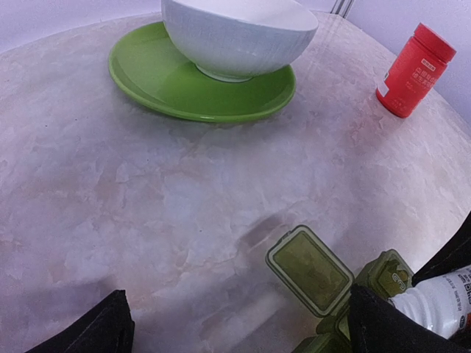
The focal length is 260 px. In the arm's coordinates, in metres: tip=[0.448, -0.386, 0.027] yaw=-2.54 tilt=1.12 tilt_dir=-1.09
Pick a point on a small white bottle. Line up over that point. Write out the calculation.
Small white bottle: at (437, 303)
Going straight down, the gripper lands at: (230, 311)
Error right in the image ≈ 0.069 m
Error up in the image ≈ -0.014 m, after correcting for the viewing angle (in raw pixels, the point is above the landing spot)
Image right, in the arm's axes = (cos(yaw), sin(yaw)) = (cos(-2.54), sin(-2.54)) = (-0.824, -0.566)
Image up, in the arm's axes = (-sin(yaw), cos(yaw)) = (0.566, -0.824)
Move = error right × image right + error up × image up = 0.069 × (-0.824, -0.566) + (-0.014) × (0.566, -0.824) = (-0.065, -0.028) m
Goal = tip + move = (0.448, -0.386) + (-0.065, -0.028) = (0.383, -0.414) m
Distance to move = √((-0.065)² + (-0.028)²) = 0.071 m
Already lined up (within 0.02 m)? 0.071 ≥ 0.02, so no
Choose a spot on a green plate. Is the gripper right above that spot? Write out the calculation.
Green plate: at (149, 69)
Going straight down, the gripper lands at: (230, 311)
Error right in the image ≈ -0.067 m
Error up in the image ≈ 0.162 m
Image right, in the arm's axes = (cos(yaw), sin(yaw)) = (cos(-2.54), sin(-2.54)) = (-0.824, -0.566)
Image up, in the arm's axes = (-sin(yaw), cos(yaw)) = (0.566, -0.824)
Move = error right × image right + error up × image up = -0.067 × (-0.824, -0.566) + 0.162 × (0.566, -0.824) = (0.147, -0.096) m
Goal = tip + move = (0.448, -0.386) + (0.147, -0.096) = (0.595, -0.482) m
Distance to move = √(0.147² + (-0.096)²) = 0.176 m
Lined up (within 0.02 m)? 0.176 ≥ 0.02, so no
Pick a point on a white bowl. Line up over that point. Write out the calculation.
White bowl: at (238, 40)
Going straight down, the gripper lands at: (230, 311)
Error right in the image ≈ -0.008 m, after correcting for the viewing angle (in raw pixels, the point is right of the landing spot)
Error up in the image ≈ 0.131 m
Image right, in the arm's axes = (cos(yaw), sin(yaw)) = (cos(-2.54), sin(-2.54)) = (-0.824, -0.566)
Image up, in the arm's axes = (-sin(yaw), cos(yaw)) = (0.566, -0.824)
Move = error right × image right + error up × image up = -0.008 × (-0.824, -0.566) + 0.131 × (0.566, -0.824) = (0.081, -0.103) m
Goal = tip + move = (0.448, -0.386) + (0.081, -0.103) = (0.529, -0.489) m
Distance to move = √(0.081² + (-0.103)²) = 0.131 m
Already lined up (within 0.02 m)? 0.131 ≥ 0.02, so no
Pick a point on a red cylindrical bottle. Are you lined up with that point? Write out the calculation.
Red cylindrical bottle: at (425, 55)
Going straight down, the gripper lands at: (230, 311)
Error right in the image ≈ 0.183 m
Error up in the image ≈ 0.198 m
Image right, in the arm's axes = (cos(yaw), sin(yaw)) = (cos(-2.54), sin(-2.54)) = (-0.824, -0.566)
Image up, in the arm's axes = (-sin(yaw), cos(yaw)) = (0.566, -0.824)
Move = error right × image right + error up × image up = 0.183 × (-0.824, -0.566) + 0.198 × (0.566, -0.824) = (-0.039, -0.267) m
Goal = tip + move = (0.448, -0.386) + (-0.039, -0.267) = (0.409, -0.653) m
Distance to move = √((-0.039)² + (-0.267)²) = 0.270 m
Lined up (within 0.02 m)? 0.270 ≥ 0.02, so no
